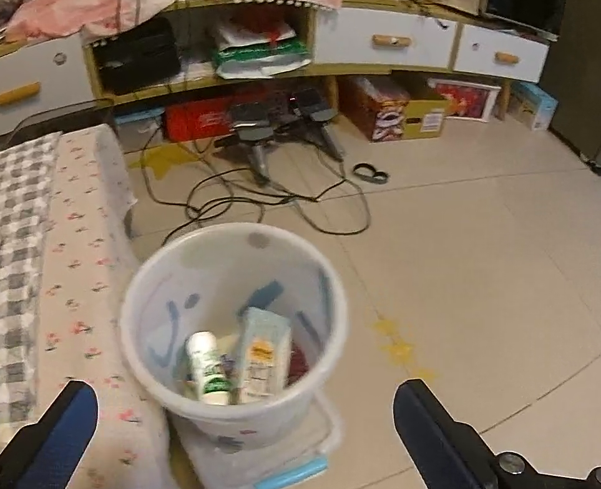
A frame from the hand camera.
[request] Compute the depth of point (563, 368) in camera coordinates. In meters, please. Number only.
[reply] 0.620
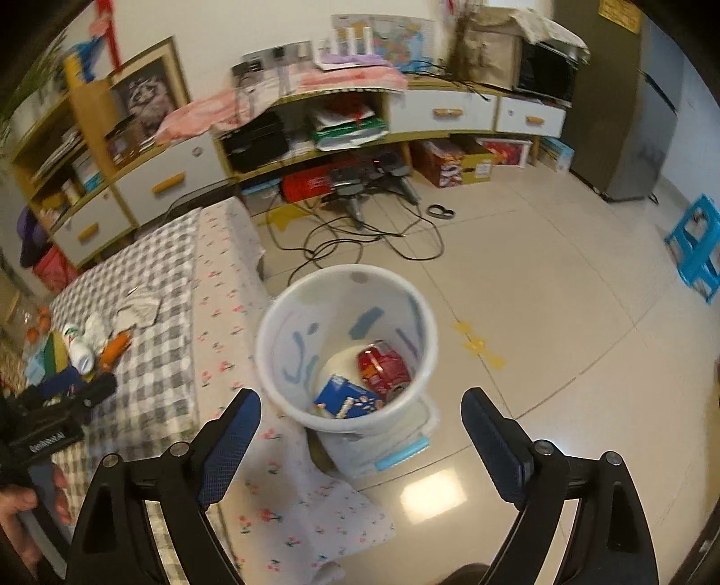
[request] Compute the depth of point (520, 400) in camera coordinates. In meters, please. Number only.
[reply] 0.508
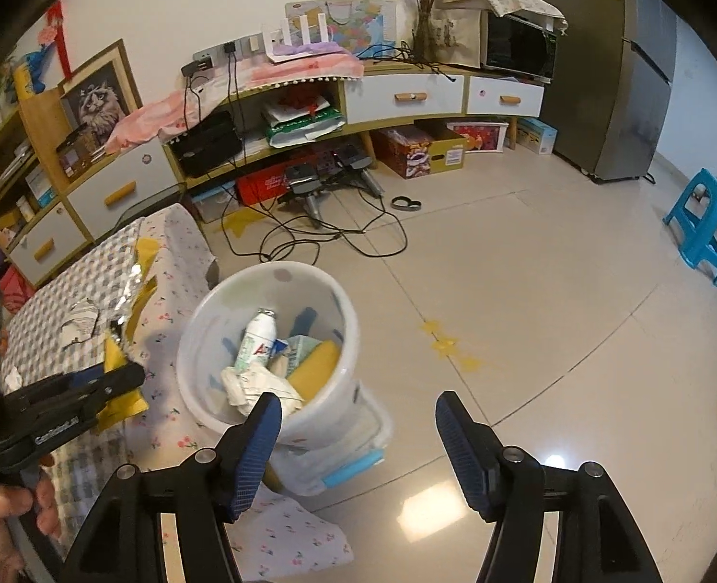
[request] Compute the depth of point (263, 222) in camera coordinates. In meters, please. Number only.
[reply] 0.893
